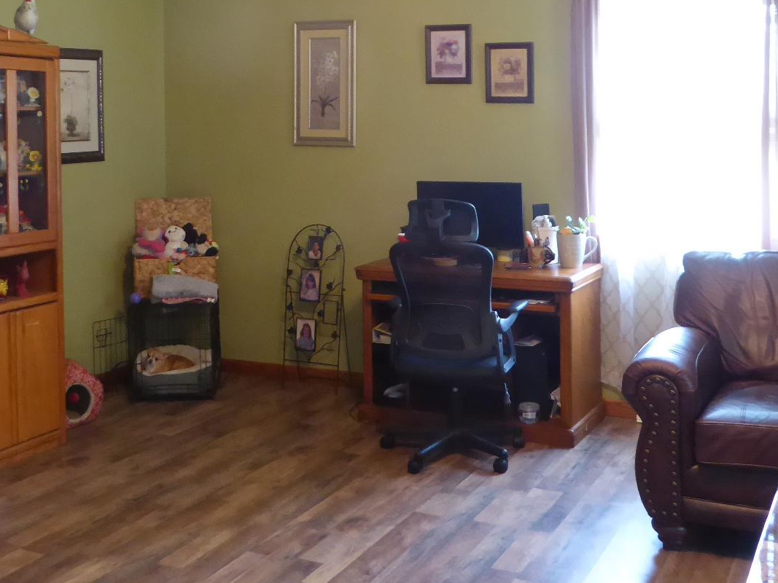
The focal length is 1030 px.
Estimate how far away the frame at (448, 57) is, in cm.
538.4
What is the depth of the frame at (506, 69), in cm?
523.6
